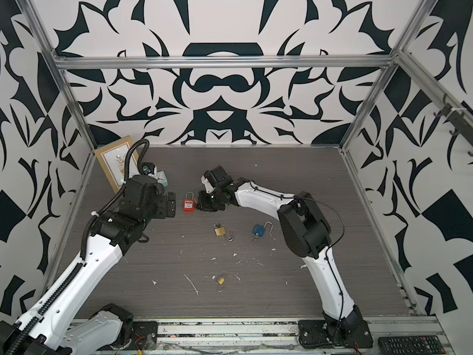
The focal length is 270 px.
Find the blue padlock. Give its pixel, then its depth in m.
(259, 230), 0.964 m
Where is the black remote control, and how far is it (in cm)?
(427, 344), 73.3 cm
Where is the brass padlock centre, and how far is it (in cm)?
(219, 232), 96.2 cm
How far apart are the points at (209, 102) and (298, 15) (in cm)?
43.2
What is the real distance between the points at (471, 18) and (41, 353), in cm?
116.7
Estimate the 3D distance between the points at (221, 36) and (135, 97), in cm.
41.8
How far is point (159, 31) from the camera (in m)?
0.89
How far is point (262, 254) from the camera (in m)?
0.92
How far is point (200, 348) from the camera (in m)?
0.75
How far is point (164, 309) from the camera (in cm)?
81.3
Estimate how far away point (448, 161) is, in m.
0.75
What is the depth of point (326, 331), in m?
0.74
